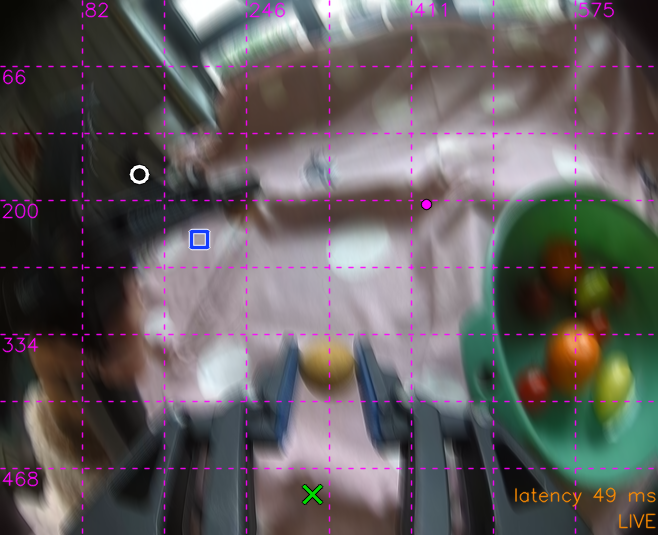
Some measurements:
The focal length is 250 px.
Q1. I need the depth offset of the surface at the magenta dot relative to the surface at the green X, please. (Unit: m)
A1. 0.119 m

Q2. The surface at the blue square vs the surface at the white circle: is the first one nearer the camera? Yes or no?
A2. yes

